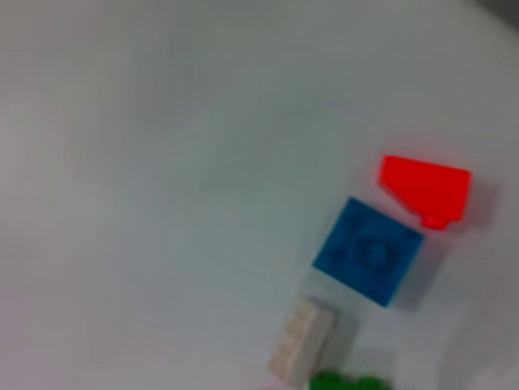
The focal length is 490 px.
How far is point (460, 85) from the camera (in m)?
0.20
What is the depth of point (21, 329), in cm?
21.4
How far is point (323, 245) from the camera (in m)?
0.20
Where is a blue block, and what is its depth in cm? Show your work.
Position in the image: (368, 252)
Endpoints: (331, 231), (405, 272)
Size in pixels = √((405 - 331)² + (272 - 231)²) = 85 px
Physical size ≈ 3.2 cm
Distance from the camera = focal length · physical size / size in pixels = 490 · 3.2 / 85 = 18.4 cm
